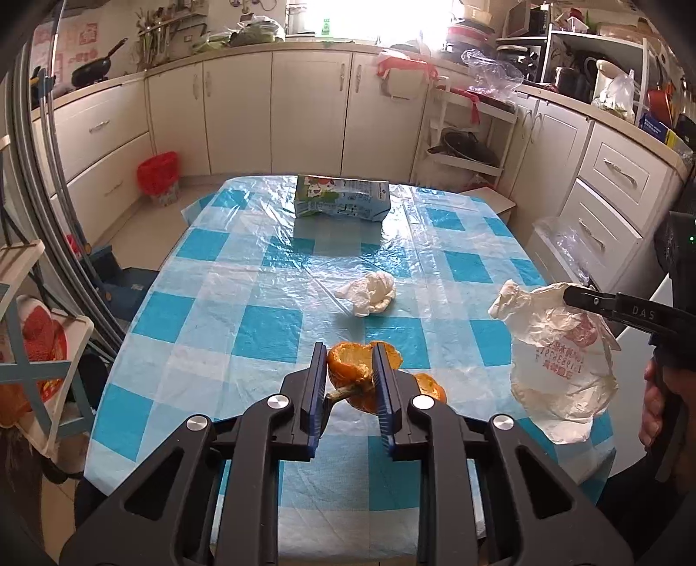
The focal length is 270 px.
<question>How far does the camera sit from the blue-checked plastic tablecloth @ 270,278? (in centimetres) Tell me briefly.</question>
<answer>About 27.1cm.</answer>
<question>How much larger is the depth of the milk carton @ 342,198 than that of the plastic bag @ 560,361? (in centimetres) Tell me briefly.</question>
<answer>Around 16.4cm, I think.</answer>
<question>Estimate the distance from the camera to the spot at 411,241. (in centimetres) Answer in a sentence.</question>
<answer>I'd say 34.2cm.</answer>
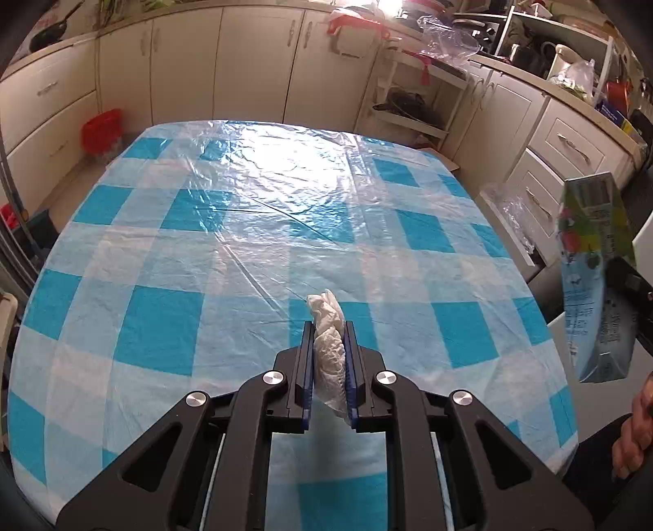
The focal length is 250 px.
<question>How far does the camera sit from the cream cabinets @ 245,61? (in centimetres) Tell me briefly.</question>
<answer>About 83.0cm.</answer>
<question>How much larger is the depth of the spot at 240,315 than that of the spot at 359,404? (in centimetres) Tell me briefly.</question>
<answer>Around 7.7cm, I think.</answer>
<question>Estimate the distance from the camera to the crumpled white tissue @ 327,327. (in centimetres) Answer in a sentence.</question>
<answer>I'd say 11.2cm.</answer>
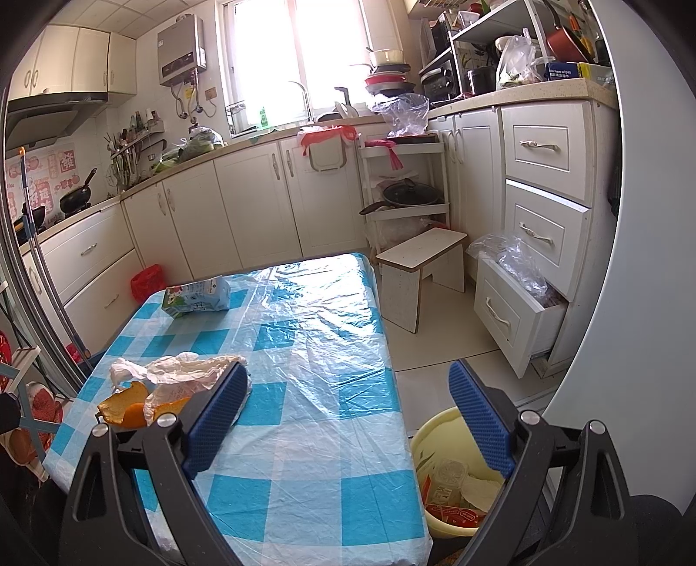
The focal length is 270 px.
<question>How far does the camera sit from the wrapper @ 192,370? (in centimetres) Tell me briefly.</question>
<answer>About 27.2cm.</answer>
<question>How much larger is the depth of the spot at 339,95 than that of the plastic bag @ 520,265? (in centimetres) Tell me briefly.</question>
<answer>Around 80.8cm, I think.</answer>
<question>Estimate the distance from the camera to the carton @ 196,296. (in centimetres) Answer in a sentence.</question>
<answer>I'd say 38.7cm.</answer>
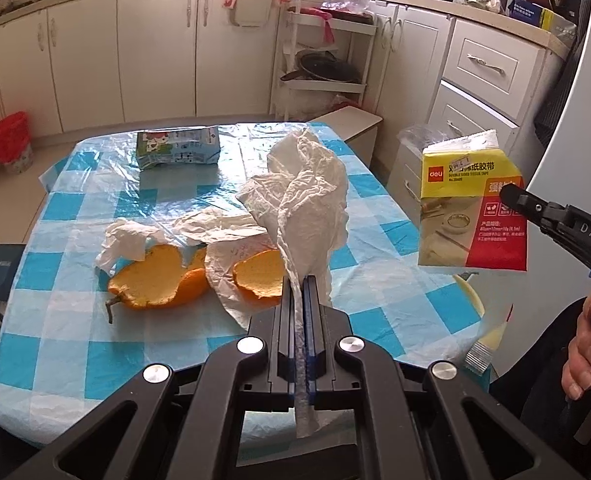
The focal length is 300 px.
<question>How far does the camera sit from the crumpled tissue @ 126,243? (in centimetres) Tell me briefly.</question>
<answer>About 24.9cm.</answer>
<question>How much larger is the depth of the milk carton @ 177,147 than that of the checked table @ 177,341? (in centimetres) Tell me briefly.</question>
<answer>Around 15.0cm, I think.</answer>
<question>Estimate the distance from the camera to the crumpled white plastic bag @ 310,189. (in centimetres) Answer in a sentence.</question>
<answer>I'd say 13.1cm.</answer>
